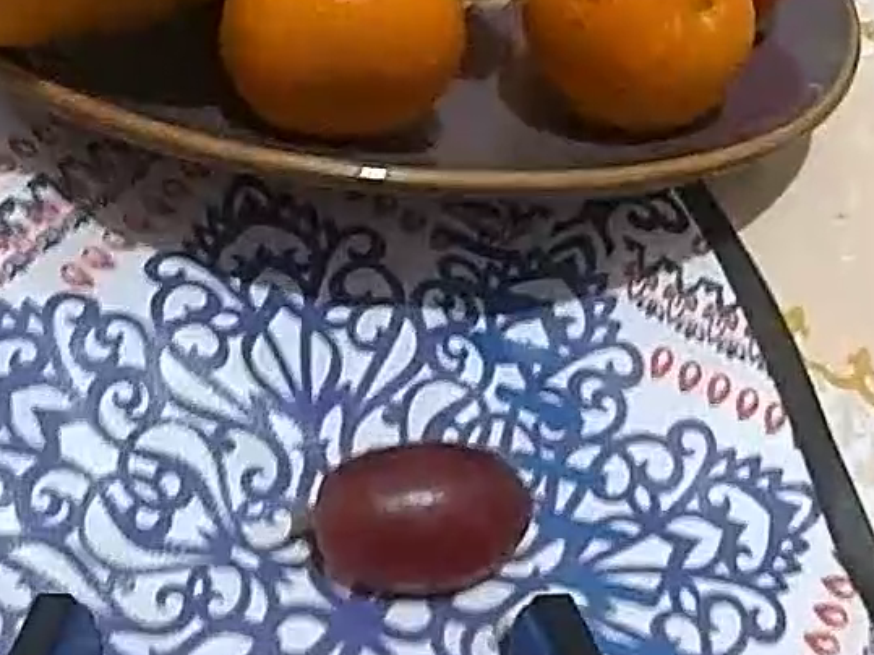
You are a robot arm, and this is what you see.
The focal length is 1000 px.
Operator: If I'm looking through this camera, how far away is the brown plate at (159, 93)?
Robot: 5.5 in
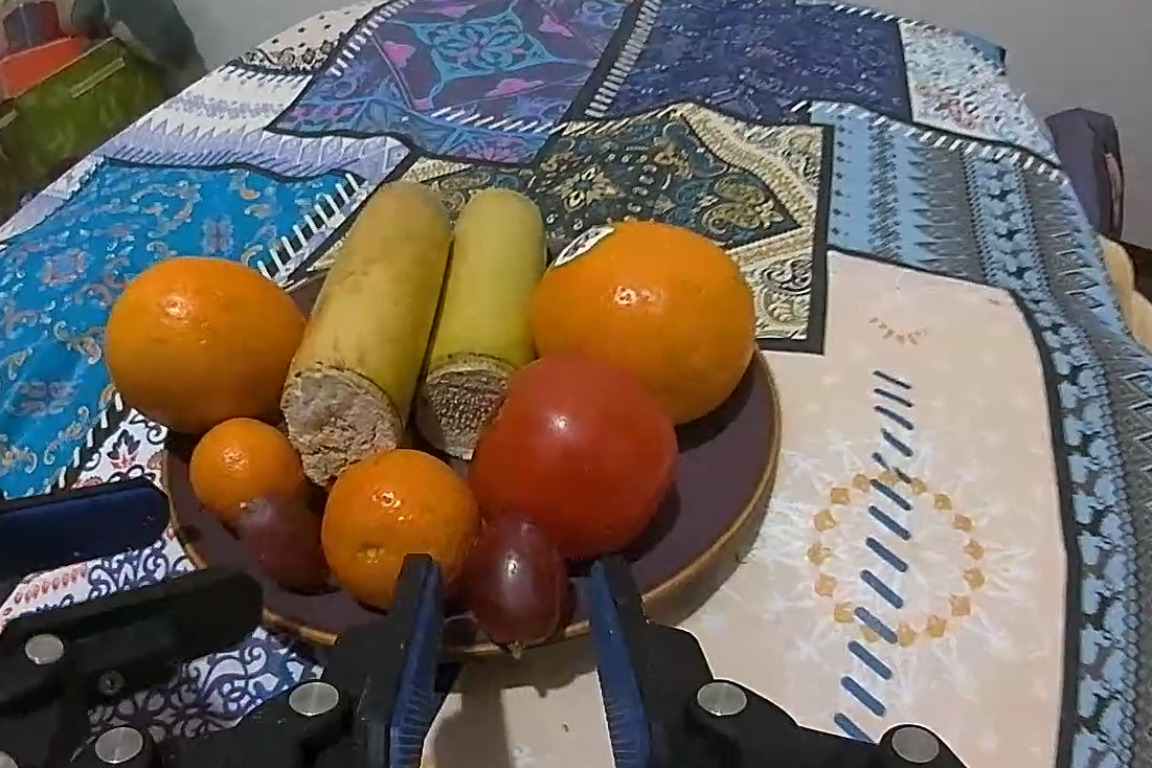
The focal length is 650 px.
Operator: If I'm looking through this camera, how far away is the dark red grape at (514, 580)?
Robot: 4.9 in
